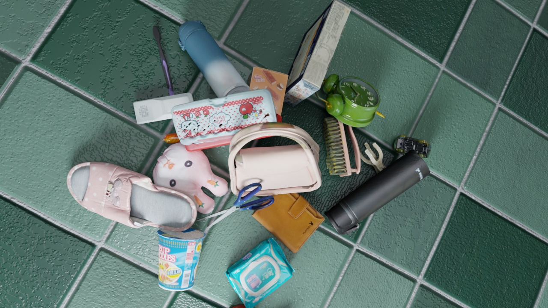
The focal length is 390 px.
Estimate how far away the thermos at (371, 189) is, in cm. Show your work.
Edges: (332, 225), (422, 159)
Real span across the view ≈ 25.4 cm
Span in the image = √((422 - 332)² + (225 - 159)²) = 112 px
Depth = focal length · real span / span in the image = 390 · 25.4 / 112 = 88.4 cm
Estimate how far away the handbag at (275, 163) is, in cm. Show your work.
Edges: (228, 158), (319, 158)
Real span across the view ≈ 17.7 cm
Span in the image = 319 - 228 = 91 px
Depth = focal length · real span / span in the image = 390 · 17.7 / 91 = 75.9 cm
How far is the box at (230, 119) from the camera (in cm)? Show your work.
Edges: (175, 129), (276, 110)
Real span across the view ≈ 20.2 cm
Span in the image = √((276 - 175)² + (129 - 110)²) = 103 px
Depth = focal length · real span / span in the image = 390 · 20.2 / 103 = 76.5 cm
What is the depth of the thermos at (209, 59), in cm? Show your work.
Edges: (183, 23), (234, 93)
Real span across the view ≈ 18.0 cm
Span in the image = √((234 - 183)² + (93 - 23)²) = 87 px
Depth = focal length · real span / span in the image = 390 · 18.0 / 87 = 80.7 cm
